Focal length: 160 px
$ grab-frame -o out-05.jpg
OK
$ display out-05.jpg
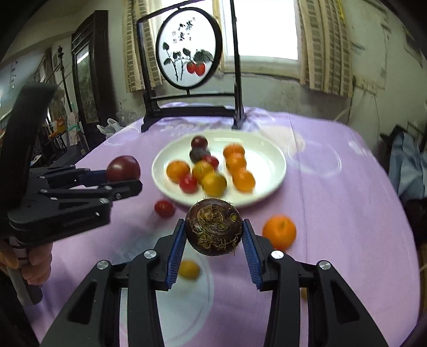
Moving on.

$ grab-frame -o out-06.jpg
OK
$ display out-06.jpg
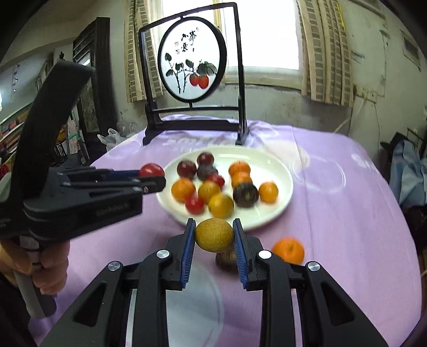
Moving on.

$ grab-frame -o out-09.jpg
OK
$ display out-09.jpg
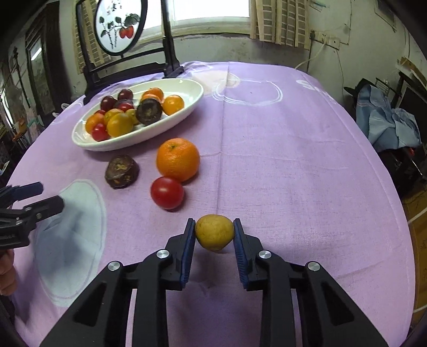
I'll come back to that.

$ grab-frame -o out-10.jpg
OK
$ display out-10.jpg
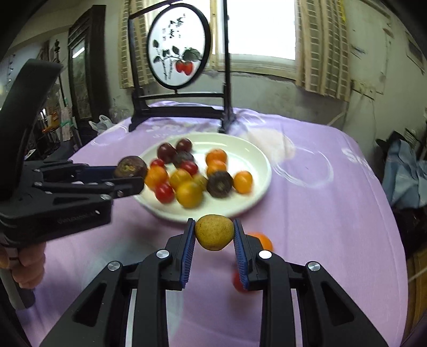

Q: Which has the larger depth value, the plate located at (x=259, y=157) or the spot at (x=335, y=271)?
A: the plate located at (x=259, y=157)
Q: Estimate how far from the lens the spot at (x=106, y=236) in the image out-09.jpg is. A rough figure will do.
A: ~13 centimeters
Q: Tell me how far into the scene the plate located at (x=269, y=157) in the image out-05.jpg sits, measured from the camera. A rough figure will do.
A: ~33 centimeters
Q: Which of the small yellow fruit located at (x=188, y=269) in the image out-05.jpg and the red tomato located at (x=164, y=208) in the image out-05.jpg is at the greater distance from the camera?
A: the red tomato
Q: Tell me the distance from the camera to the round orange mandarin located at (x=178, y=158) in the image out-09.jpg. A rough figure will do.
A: ~15 centimeters
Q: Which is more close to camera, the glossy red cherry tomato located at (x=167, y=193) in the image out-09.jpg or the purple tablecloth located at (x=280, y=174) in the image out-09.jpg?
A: the glossy red cherry tomato
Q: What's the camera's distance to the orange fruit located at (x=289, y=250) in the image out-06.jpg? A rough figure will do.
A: ~17 centimeters
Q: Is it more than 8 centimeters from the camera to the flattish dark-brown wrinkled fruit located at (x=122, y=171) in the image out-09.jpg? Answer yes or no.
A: yes
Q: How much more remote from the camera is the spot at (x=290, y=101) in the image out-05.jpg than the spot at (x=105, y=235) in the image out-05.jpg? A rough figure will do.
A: ~68 centimeters
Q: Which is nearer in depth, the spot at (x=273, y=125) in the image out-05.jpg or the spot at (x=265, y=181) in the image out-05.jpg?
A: the spot at (x=265, y=181) in the image out-05.jpg
